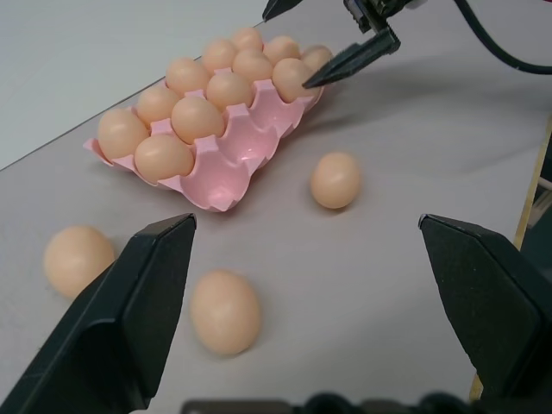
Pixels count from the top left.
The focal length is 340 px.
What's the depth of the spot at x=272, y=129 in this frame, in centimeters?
Around 27.4 centimeters.
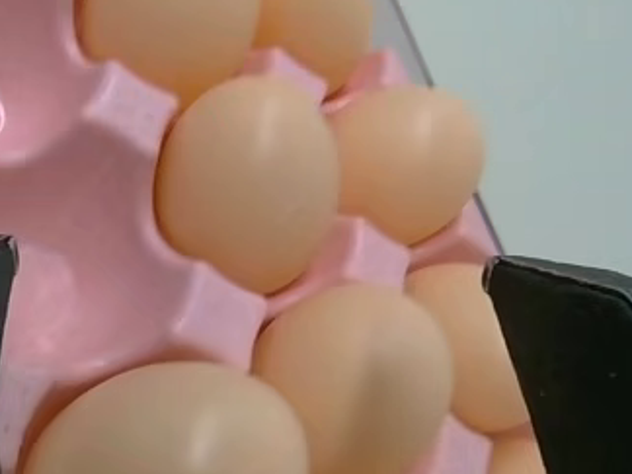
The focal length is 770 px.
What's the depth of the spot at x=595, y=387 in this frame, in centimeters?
Around 8.3 centimeters.
